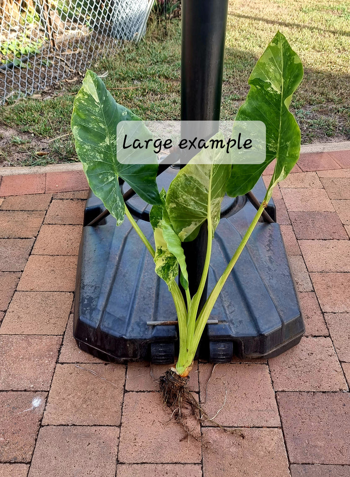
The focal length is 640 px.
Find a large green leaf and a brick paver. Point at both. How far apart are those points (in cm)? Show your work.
Large green leaf: at (271, 113), depth: about 160.2 cm
Brick paver: at (86, 395), depth: about 196.2 cm
Offset across the image: about 94.2 cm
Depth offset = 196.2 - 160.2 = 36.0 cm
Straight-line distance = sqrt(offset across the image^2 + depth offset^2) = sqrt(94.2^2 + 36.0^2) = 100.8 cm
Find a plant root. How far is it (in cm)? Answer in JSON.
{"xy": [182, 401], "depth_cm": 192.0}
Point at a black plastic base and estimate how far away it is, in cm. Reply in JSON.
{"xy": [148, 296], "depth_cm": 206.9}
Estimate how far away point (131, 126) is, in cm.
170.3
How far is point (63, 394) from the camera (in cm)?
196.6
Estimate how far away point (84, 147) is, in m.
1.668
